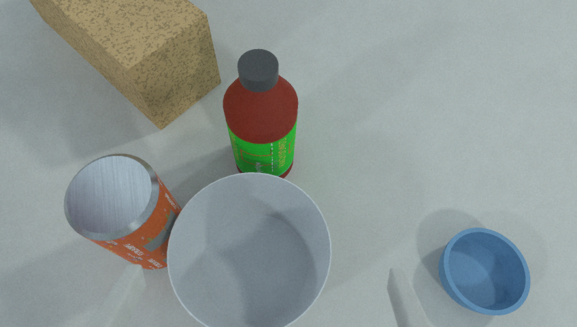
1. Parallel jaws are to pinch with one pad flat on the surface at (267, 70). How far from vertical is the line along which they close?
0 deg
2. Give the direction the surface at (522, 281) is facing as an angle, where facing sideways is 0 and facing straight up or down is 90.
9 deg
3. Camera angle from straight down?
25 deg
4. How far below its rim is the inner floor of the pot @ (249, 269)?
75 millimeters
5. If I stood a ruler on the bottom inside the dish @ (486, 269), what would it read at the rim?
24 millimeters
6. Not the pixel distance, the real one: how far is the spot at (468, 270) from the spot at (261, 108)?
256 millimeters
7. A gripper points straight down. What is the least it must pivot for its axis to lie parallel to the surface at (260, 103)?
31 deg
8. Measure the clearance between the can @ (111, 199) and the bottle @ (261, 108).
70 millimeters
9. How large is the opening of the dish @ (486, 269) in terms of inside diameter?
70 millimeters
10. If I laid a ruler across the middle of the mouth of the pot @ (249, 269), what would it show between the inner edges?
125 millimeters
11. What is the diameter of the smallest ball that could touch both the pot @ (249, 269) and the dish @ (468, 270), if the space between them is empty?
114 millimeters
